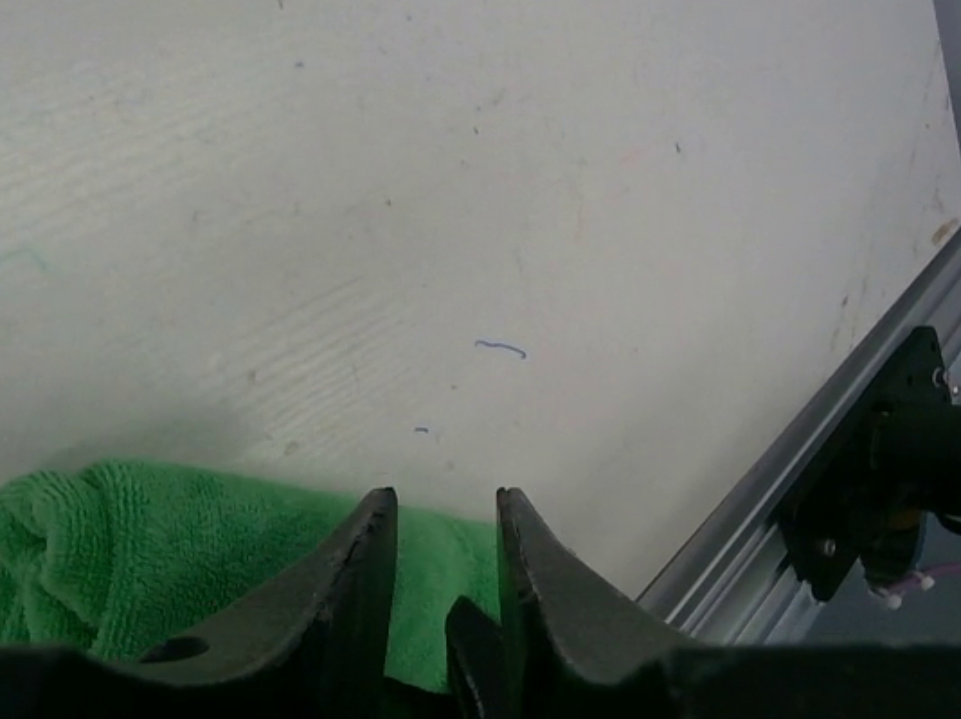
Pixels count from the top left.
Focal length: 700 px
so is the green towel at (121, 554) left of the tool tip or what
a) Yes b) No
a) Yes
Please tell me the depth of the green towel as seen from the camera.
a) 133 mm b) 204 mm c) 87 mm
a) 133 mm
